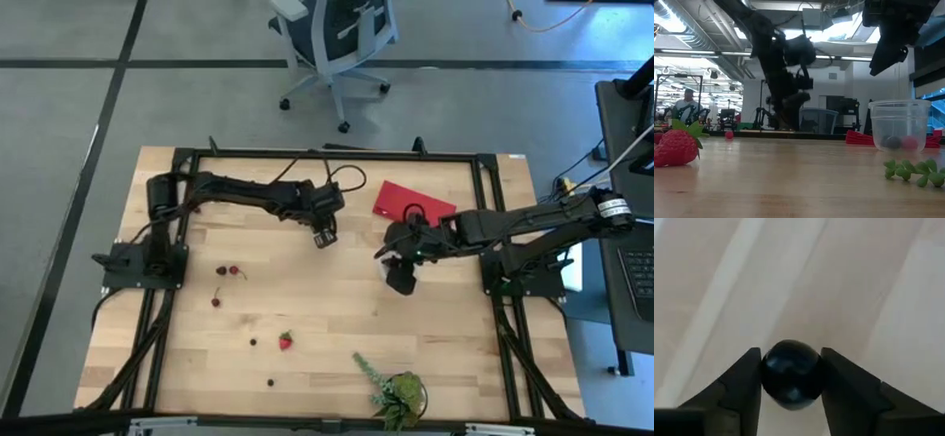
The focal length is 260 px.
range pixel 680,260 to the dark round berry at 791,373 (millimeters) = 105
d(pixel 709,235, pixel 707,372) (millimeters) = 81
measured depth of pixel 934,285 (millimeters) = 142
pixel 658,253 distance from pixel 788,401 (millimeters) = 121
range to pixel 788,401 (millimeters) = 91
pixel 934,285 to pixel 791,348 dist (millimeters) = 93
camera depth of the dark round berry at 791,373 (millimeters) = 88
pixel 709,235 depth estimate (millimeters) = 146
